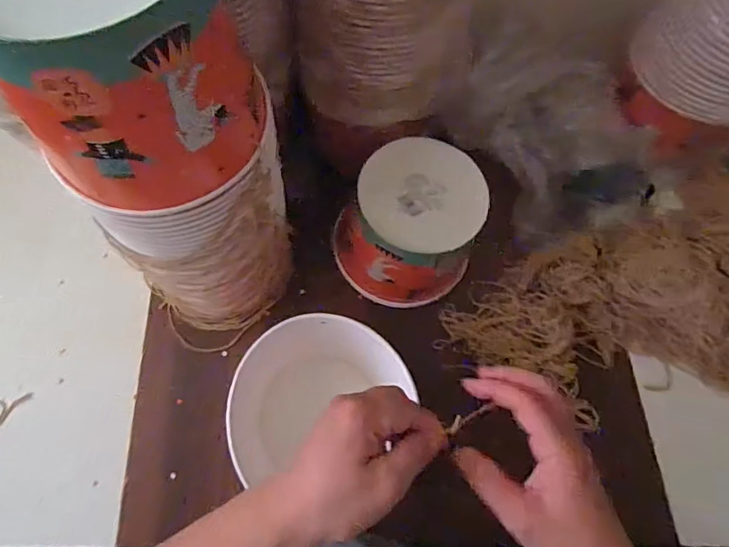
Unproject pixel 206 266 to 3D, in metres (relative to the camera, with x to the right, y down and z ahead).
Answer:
(-0.135, -0.008, 0.389)

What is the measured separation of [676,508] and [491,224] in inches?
17.50

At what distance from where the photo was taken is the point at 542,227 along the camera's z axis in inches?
23.46

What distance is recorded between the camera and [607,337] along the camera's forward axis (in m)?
0.589

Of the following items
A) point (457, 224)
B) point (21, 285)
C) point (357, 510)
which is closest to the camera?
point (357, 510)

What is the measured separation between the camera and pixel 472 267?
599mm

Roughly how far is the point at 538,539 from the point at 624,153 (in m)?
0.454

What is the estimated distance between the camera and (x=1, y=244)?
1.709ft

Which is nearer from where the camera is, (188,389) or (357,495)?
(357,495)

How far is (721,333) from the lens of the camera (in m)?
0.556

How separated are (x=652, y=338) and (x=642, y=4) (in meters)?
0.362

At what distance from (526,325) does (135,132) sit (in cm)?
46.4

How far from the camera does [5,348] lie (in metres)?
0.504

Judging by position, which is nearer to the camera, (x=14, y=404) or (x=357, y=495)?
(x=357, y=495)

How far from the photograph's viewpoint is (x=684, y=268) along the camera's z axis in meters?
0.575

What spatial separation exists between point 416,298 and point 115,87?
41.3 centimetres

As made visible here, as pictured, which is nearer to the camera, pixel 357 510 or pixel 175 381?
pixel 357 510

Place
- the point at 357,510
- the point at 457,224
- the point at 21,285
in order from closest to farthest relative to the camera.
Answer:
the point at 357,510 < the point at 457,224 < the point at 21,285

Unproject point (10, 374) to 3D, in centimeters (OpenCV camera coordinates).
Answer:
(-39.7, 11.1, 50.4)

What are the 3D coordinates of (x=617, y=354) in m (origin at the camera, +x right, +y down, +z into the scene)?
(0.285, 0.087, 0.592)

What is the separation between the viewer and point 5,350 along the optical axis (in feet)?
1.656

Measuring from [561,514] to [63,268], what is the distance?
0.549 metres

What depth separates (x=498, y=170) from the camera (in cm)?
58.3
